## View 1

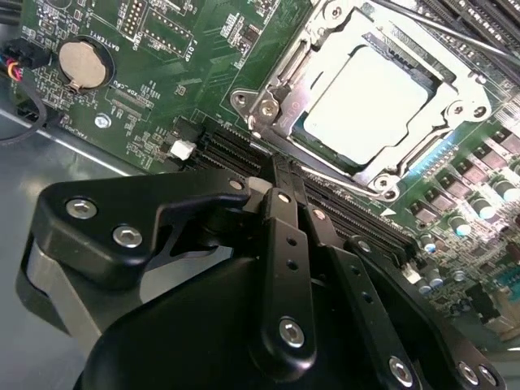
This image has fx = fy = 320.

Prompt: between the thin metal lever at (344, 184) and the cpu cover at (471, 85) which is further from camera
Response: the thin metal lever

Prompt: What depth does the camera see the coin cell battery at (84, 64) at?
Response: 138mm

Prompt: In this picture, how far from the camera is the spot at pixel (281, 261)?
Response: 81mm

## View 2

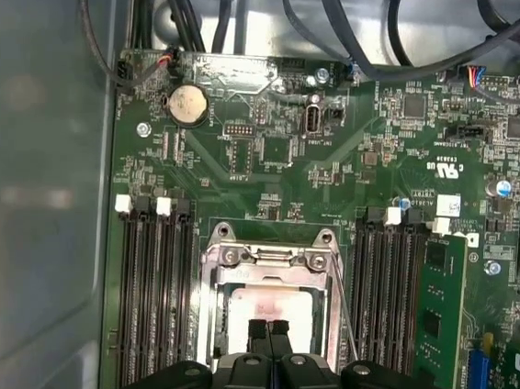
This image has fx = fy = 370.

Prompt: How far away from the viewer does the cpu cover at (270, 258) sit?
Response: 192mm

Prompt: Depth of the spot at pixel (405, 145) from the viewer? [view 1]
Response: 151mm

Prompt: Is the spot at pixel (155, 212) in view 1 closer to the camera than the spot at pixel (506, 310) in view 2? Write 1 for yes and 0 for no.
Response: 1

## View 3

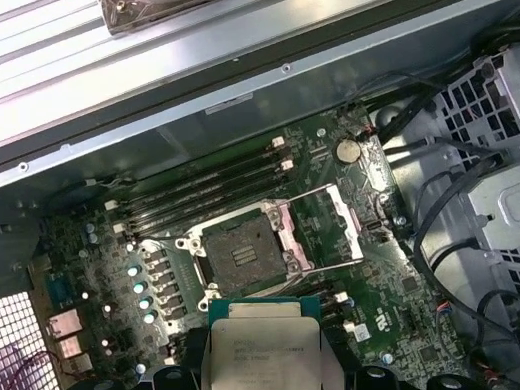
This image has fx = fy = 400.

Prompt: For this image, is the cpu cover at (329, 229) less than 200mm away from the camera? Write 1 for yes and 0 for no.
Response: 0

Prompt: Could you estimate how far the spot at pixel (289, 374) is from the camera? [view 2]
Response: 104mm

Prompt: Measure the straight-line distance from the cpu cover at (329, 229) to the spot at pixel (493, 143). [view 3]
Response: 140mm

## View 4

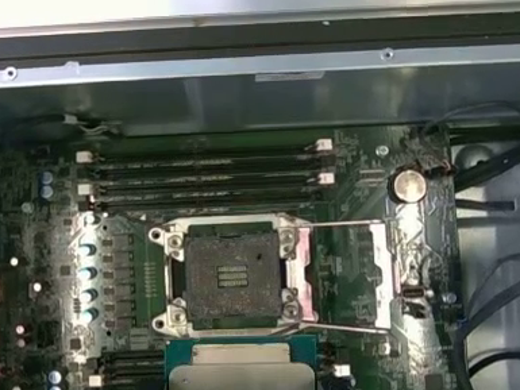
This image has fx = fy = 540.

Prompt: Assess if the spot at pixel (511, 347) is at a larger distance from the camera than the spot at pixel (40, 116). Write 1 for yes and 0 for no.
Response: 1

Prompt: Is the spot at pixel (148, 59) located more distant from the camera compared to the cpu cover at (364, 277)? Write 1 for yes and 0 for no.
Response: 0

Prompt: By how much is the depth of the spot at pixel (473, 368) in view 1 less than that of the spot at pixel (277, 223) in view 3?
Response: 255mm

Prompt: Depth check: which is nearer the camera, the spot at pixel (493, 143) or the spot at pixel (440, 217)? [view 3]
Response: the spot at pixel (493, 143)

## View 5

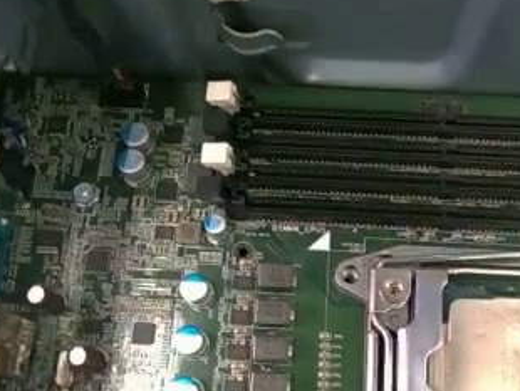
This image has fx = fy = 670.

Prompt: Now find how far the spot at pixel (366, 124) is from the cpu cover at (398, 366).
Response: 75mm

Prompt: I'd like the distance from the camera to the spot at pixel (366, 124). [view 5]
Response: 208mm

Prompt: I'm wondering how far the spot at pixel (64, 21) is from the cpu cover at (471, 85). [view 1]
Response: 176mm

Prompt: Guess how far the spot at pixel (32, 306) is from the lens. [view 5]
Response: 196mm

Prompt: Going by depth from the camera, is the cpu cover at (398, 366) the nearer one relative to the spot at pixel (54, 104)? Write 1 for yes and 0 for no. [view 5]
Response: 1

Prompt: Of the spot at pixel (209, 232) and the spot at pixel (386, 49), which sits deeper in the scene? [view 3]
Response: the spot at pixel (209, 232)

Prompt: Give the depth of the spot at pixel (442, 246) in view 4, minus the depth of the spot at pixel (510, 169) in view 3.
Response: 85mm

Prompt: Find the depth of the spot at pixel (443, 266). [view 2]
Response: 177mm

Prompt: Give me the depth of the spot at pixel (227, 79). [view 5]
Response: 221mm

